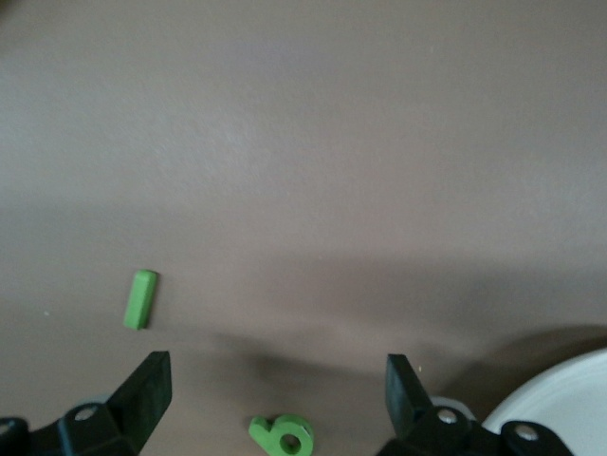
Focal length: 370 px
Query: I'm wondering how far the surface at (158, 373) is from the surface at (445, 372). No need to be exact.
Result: Best guess: 14 cm.
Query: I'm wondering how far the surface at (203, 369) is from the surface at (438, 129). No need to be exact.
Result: Best guess: 18 cm.
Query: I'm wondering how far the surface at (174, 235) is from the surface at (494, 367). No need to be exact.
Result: Best guess: 18 cm.
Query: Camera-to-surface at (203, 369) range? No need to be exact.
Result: 20 cm, roughly.
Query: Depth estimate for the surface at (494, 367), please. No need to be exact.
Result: Its depth is about 19 cm.
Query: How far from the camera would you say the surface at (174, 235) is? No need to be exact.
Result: 20 cm, roughly.
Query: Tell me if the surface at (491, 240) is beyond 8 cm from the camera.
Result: Yes
